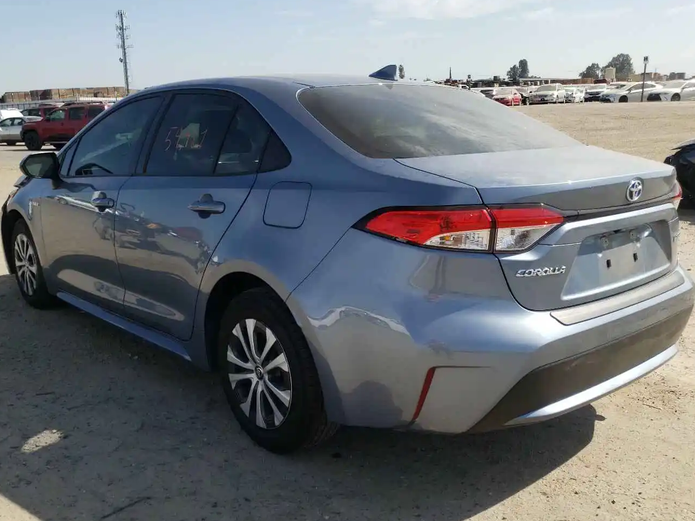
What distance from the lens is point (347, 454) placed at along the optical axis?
337 cm

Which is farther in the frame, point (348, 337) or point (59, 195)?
point (59, 195)

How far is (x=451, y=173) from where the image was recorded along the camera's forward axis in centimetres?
276

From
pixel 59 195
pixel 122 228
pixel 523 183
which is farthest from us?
pixel 59 195

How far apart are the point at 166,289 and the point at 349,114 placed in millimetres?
1345

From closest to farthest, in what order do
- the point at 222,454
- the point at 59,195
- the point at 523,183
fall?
1. the point at 523,183
2. the point at 222,454
3. the point at 59,195

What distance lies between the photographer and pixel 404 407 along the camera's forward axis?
2750 mm

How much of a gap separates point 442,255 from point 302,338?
2.45 feet

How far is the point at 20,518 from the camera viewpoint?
2.87 m

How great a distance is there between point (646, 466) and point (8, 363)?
3.73 metres

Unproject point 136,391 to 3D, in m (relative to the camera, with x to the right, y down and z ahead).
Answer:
(-1.21, 0.75, 4.10)

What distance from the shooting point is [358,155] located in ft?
9.75

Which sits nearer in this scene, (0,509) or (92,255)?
(0,509)

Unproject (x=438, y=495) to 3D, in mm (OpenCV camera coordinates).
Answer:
(386, 995, 3028)

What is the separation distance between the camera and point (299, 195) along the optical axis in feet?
9.96

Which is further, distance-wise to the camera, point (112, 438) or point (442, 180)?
point (112, 438)

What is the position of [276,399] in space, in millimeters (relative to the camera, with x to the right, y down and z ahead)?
(-317, 624, 3202)

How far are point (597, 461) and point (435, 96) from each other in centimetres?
200

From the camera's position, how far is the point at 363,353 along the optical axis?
2755mm

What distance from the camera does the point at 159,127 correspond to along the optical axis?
13.3 feet

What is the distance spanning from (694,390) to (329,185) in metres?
2.49

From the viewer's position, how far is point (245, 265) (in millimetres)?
3165

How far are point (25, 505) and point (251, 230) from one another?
1.48 meters
